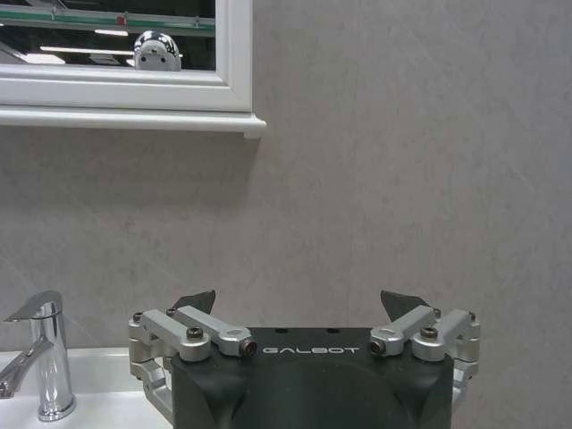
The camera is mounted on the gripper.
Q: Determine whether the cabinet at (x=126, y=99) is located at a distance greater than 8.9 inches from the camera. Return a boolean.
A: True
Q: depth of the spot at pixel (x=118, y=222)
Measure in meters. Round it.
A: 0.58 meters.
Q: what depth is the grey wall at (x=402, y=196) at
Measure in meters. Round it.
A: 0.63 meters.
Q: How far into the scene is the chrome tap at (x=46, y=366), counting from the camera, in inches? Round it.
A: 20 inches.
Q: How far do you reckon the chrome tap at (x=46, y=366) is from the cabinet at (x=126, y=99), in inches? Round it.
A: 16 inches.
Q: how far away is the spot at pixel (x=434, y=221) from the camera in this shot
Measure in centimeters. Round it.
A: 64 centimeters.
